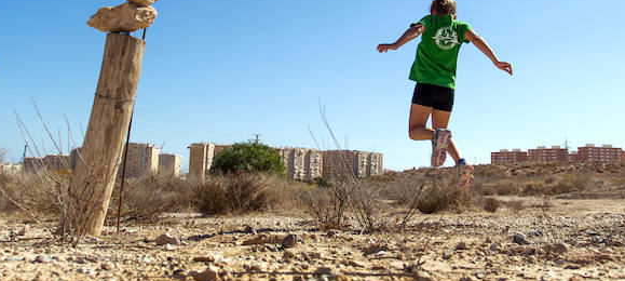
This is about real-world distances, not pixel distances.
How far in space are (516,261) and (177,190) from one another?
29.5 feet

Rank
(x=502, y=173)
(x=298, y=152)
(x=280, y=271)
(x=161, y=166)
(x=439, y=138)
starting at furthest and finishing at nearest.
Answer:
1. (x=298, y=152)
2. (x=502, y=173)
3. (x=161, y=166)
4. (x=439, y=138)
5. (x=280, y=271)

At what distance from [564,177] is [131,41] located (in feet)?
86.2

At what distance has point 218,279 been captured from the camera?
2.43 meters

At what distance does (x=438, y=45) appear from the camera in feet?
14.0

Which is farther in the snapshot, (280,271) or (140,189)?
(140,189)

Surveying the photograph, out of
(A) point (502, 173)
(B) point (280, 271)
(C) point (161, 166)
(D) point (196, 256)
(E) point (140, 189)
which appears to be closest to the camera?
(B) point (280, 271)

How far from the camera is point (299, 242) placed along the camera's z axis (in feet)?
13.1

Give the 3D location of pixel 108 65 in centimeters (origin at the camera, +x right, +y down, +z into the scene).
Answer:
(-172, -63, 418)

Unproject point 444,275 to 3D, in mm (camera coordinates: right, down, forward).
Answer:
(790, 805, 2695)

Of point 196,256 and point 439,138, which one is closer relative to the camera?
point 196,256

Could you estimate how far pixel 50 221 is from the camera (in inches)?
217

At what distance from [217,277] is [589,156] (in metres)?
74.8

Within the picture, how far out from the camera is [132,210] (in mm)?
6417

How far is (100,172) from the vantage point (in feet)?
13.2

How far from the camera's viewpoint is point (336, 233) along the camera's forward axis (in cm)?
458

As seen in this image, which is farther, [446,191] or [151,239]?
[446,191]

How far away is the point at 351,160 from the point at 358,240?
1.32 m

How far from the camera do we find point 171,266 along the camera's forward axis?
9.22ft

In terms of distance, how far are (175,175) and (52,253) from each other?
30.3 feet

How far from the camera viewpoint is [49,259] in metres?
2.95

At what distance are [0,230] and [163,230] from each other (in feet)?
5.47

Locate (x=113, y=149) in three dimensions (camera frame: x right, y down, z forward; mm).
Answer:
(-1656, 84, 4092)
